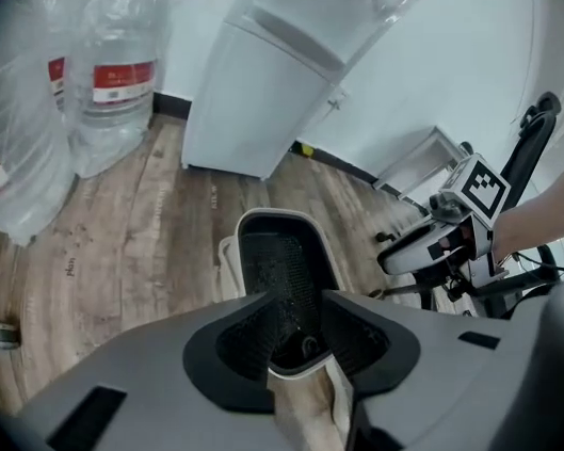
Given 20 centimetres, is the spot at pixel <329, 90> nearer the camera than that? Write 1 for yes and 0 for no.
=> 0
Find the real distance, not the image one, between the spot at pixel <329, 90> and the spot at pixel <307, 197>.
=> 425 millimetres or so.
